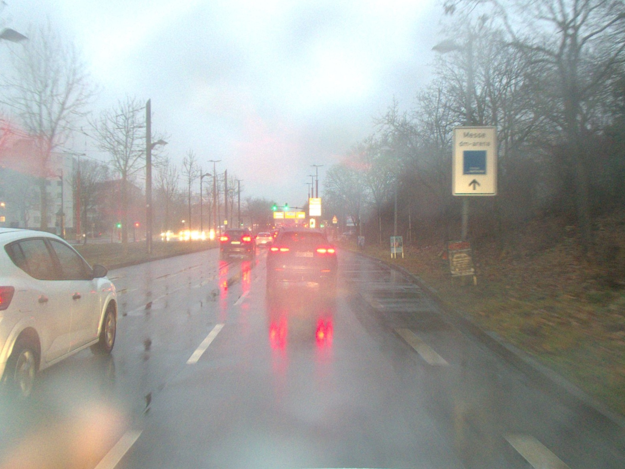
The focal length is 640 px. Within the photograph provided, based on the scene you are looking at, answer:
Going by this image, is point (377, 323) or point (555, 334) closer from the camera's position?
point (555, 334)

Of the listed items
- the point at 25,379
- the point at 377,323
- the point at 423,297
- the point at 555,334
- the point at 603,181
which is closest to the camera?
the point at 25,379

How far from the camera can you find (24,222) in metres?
5.61

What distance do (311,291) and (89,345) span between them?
9.23 meters

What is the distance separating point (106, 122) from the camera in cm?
3049

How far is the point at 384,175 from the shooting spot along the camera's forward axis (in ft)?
55.8

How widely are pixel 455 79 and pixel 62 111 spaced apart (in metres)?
12.8

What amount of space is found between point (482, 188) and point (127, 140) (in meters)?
19.9

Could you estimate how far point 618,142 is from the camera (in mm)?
18159

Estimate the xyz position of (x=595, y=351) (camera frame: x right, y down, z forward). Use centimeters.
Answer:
(335, 132, 764)

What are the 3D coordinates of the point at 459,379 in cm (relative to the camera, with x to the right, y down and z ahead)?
(375, 355, 1652)

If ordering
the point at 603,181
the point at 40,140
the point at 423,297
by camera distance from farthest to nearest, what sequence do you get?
the point at 40,140 > the point at 603,181 > the point at 423,297

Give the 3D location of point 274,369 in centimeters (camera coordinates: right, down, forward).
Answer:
(-92, 313, 1560)

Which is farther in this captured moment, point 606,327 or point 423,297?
point 423,297

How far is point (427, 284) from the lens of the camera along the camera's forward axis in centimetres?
1688

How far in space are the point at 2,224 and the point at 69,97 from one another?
56.0ft

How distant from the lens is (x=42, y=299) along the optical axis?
18.5 feet

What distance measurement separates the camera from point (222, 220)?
77.0m

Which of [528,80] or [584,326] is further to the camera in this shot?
[528,80]

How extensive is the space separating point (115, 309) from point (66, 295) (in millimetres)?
850

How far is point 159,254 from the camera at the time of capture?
34856 mm

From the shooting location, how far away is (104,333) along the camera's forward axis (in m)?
7.50

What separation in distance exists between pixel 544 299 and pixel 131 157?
23.1 m
